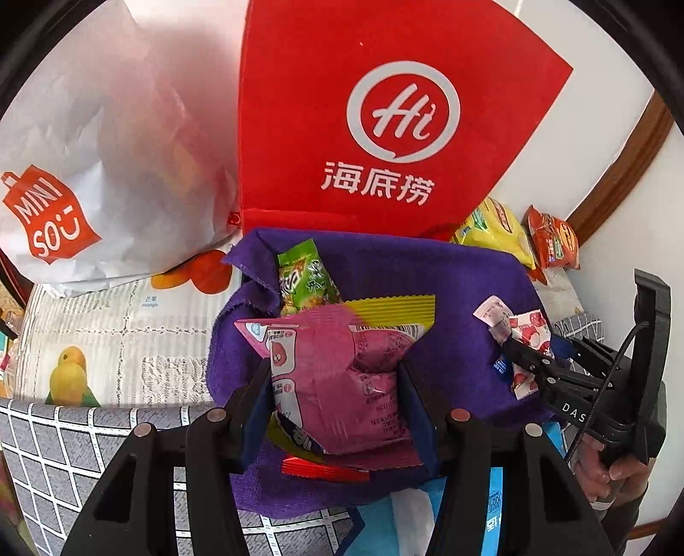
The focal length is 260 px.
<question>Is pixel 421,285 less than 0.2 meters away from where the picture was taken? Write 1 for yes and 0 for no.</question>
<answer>0</answer>
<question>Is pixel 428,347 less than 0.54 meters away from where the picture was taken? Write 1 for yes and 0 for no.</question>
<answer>1</answer>
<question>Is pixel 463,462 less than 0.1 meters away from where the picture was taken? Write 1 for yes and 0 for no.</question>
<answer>1</answer>
